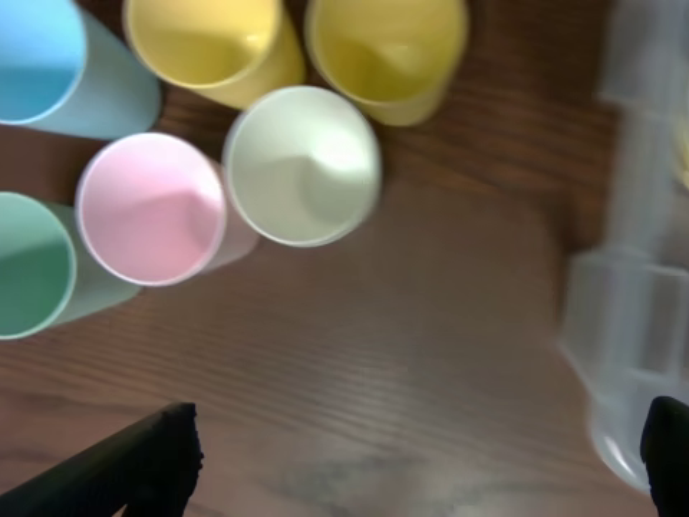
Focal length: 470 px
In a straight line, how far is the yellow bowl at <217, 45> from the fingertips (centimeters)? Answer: roughly 26.5 cm
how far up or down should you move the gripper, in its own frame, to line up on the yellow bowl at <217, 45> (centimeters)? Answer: up 6.6 cm
